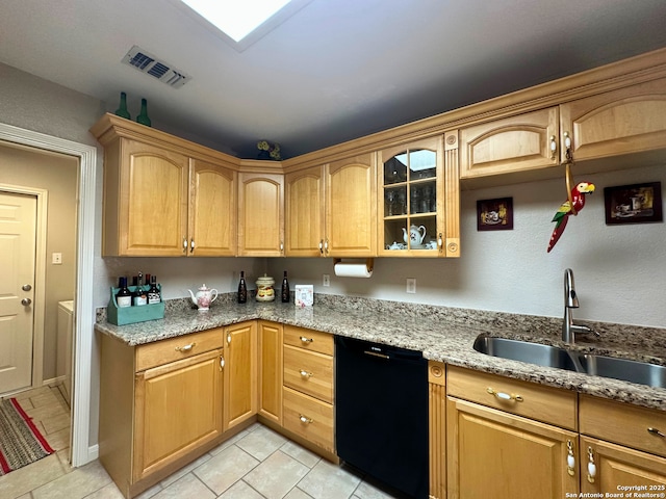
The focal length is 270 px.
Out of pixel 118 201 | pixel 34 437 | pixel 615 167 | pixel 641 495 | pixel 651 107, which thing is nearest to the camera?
pixel 641 495

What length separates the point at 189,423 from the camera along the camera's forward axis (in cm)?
169

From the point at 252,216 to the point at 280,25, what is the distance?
1397 mm

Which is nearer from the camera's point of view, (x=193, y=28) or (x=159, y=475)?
(x=193, y=28)

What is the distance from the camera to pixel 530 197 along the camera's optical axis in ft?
5.40

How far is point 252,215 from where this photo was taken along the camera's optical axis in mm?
2322

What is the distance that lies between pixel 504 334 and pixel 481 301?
0.77ft

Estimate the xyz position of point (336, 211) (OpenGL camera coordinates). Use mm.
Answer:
(27, 284, -2031)

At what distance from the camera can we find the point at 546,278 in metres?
1.59

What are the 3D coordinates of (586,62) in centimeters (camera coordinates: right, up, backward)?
(134, 99, -143)

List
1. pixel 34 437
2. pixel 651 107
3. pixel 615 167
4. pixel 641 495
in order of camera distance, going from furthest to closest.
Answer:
pixel 34 437 > pixel 615 167 > pixel 651 107 > pixel 641 495

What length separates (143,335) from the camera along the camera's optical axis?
1512mm

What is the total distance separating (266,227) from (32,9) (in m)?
1.61

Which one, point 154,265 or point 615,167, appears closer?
point 615,167

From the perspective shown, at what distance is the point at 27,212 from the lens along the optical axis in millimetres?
2668

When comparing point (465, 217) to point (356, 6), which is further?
point (465, 217)

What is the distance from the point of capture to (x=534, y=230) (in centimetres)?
163

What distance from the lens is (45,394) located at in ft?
8.48

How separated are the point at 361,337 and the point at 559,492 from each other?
98 cm

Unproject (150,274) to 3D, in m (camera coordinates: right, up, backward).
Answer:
(-1.37, -0.19, -2.04)

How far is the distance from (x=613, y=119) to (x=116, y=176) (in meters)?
2.63

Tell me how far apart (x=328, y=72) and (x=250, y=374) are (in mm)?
2082

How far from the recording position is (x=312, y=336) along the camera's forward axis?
5.87ft
